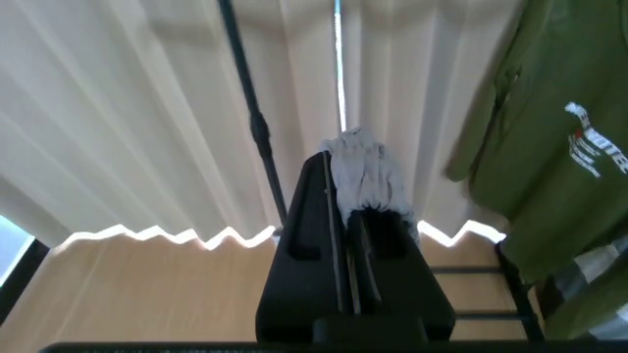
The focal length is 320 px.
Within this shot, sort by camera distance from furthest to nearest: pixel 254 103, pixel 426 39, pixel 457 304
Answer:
pixel 457 304 > pixel 426 39 > pixel 254 103

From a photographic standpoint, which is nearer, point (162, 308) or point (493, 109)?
point (493, 109)

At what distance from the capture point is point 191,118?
88.8cm

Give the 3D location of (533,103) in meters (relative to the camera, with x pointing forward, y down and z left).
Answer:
(0.626, -0.143, -0.429)

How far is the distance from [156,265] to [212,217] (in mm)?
346

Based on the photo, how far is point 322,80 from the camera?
79.4 centimetres

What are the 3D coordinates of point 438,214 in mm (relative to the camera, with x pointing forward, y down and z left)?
(1208, 140, -468)

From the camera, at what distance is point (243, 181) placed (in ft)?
3.693

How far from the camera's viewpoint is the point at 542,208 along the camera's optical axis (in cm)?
67.8

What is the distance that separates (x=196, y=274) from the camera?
135.2cm

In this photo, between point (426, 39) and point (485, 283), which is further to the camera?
point (485, 283)

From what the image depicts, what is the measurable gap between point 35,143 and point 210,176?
0.544 meters

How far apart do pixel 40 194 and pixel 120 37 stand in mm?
881

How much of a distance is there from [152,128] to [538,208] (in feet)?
3.355

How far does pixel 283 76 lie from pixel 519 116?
21.48 inches

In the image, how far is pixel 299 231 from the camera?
0.092m

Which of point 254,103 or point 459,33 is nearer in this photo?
point 254,103

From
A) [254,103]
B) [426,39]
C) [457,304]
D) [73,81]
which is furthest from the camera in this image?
[457,304]

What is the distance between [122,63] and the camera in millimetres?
800

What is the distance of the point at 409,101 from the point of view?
32.52 inches

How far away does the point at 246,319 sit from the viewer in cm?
120.4

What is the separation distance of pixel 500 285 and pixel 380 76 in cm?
89.1

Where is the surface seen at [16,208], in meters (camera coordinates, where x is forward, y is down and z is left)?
(1.277, 0.127, 1.186)
